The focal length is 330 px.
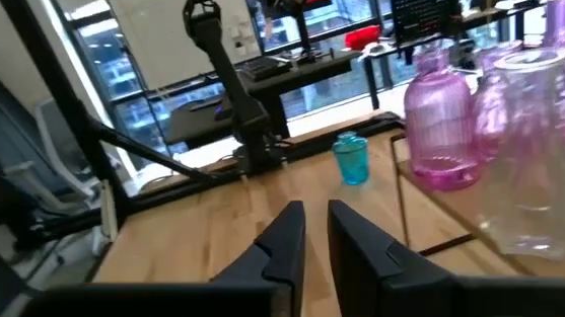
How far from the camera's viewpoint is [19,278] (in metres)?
2.21

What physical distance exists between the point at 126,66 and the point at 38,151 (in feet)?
4.16

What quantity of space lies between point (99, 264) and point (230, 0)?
299.0 cm

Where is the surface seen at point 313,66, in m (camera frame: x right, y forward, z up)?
(0.118, 1.234, 0.347)

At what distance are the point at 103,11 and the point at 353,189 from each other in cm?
363.5

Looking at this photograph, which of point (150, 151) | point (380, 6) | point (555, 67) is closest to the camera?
point (555, 67)

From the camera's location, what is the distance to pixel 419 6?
88.03 inches

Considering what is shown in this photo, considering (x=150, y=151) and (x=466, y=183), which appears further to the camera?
(x=150, y=151)

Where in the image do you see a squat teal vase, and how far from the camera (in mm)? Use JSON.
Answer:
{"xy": [351, 161], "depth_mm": 639}

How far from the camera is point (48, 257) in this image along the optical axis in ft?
8.50

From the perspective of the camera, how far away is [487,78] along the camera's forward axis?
0.978ft

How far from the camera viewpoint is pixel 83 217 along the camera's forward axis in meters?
0.85

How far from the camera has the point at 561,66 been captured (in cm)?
18.0

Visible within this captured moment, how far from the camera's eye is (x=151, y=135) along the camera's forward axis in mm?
3740

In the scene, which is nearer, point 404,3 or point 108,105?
point 404,3

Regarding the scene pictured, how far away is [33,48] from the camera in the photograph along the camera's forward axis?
0.66 m

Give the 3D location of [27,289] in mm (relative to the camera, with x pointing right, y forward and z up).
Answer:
(-1737, 2239, -893)

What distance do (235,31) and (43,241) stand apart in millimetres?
2808
